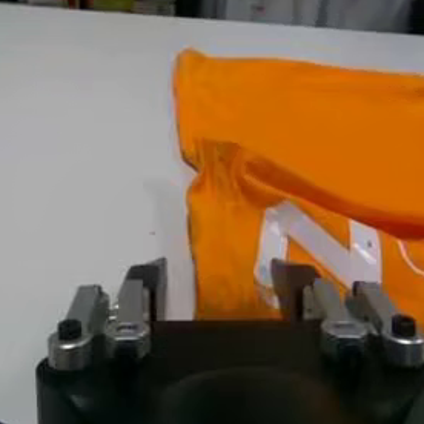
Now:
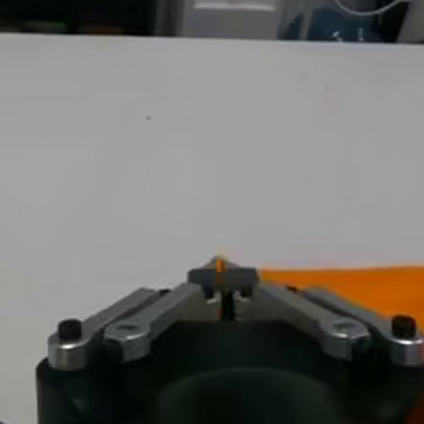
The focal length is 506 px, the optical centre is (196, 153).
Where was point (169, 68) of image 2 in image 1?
[186, 31]
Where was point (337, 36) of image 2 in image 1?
hidden
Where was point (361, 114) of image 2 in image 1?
[312, 58]
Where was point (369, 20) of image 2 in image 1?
hidden
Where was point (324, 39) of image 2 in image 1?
hidden
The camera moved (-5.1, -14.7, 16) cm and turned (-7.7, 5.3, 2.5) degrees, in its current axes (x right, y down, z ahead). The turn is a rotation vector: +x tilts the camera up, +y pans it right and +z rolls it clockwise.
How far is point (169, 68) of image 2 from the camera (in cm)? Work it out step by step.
Same point in image 1: (186, 31)
Lens distortion: small
Corrected for the turn = (186, 31) rotated by (7.7, -5.3, -2.5) degrees = (130, -43)
Shift in y = -43 - 68 = -111 px
Pixels from centre = -43 - 153 = -196 px
Depth = (focal length * move down - pixels from centre * move ahead) / shift = (506 * (-14.7) - (-196) * 16) / (-111) = (-7438.2 - (-3136)) / (-111) = -4302.2 / (-111) = 38.8 cm
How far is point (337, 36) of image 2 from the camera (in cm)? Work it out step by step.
Same point in image 1: hidden, so can't triangulate
Estimated depth ~ 165.7 cm
